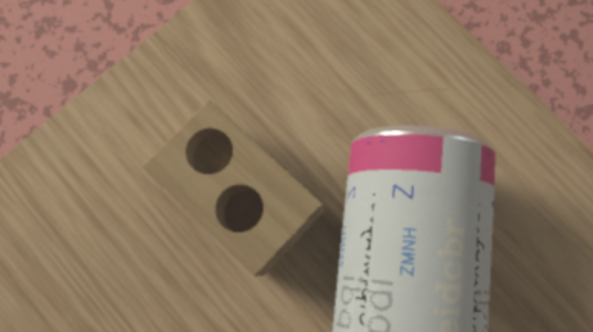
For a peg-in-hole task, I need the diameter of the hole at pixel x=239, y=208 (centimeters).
2.4 centimetres
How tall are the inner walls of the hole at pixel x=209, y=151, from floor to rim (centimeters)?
1.6 centimetres
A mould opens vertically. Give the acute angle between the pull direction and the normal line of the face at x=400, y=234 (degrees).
18°
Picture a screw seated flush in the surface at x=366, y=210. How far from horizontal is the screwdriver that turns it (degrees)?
42°
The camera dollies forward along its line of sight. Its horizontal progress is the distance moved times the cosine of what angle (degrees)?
79°
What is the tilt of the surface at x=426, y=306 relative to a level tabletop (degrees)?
3°
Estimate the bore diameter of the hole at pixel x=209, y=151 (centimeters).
2.4 centimetres
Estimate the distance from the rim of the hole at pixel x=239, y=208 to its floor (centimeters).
2.5 centimetres
